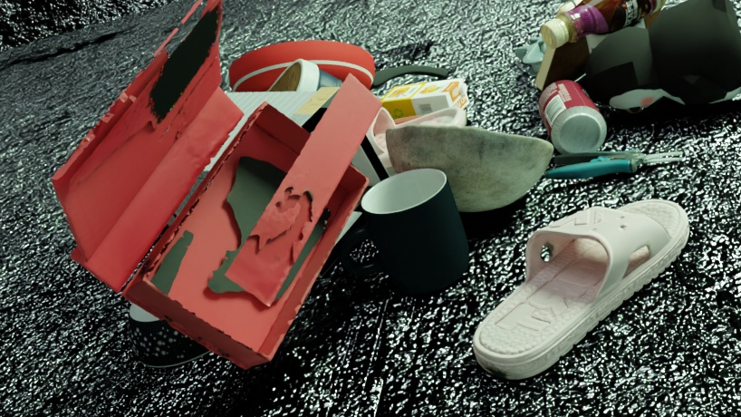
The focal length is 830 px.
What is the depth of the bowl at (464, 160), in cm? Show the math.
Edges: (388, 152), (553, 157)
True span across the view ≈ 17.2 cm
Apparent span = √((553 − 388)² + (157 − 152)²) = 165 px
Depth = focal length × true span ÷ apparent span = 830 × 17.2 ÷ 165 = 86.5 cm
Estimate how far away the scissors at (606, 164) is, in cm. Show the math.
Edges: (548, 169), (683, 158)
True span across the view ≈ 14.7 cm
Apparent span = √((683 − 548)² + (169 − 158)²) = 135 px
Depth = focal length × true span ÷ apparent span = 830 × 14.7 ÷ 135 = 90.4 cm
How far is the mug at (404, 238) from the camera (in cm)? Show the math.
Edges: (339, 246), (468, 246)
True span across the view ≈ 12.3 cm
Apparent span = 468 − 339 = 129 px
Depth = focal length × true span ÷ apparent span = 830 × 12.3 ÷ 129 = 79.1 cm
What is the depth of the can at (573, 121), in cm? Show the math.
Edges: (572, 80), (572, 153)
True span across the view ≈ 8.6 cm
Apparent span = 153 − 80 = 73 px
Depth = focal length × true span ÷ apparent span = 830 × 8.6 ÷ 73 = 97.8 cm
